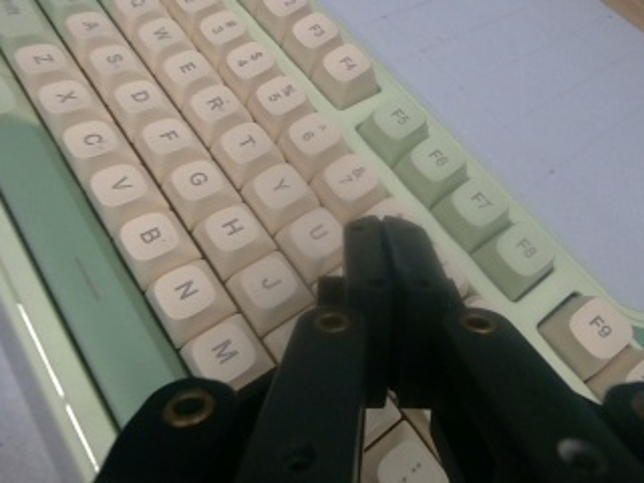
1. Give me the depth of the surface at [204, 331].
10.9 centimeters
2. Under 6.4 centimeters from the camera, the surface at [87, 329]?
No
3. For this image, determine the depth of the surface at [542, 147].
19.8 centimeters
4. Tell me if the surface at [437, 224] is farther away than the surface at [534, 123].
No
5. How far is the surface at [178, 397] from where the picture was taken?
6.1 centimeters
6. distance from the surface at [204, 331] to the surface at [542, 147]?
17.2 centimeters
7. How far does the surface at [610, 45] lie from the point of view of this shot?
24.8 centimeters
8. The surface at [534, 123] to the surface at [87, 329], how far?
20.2 centimeters
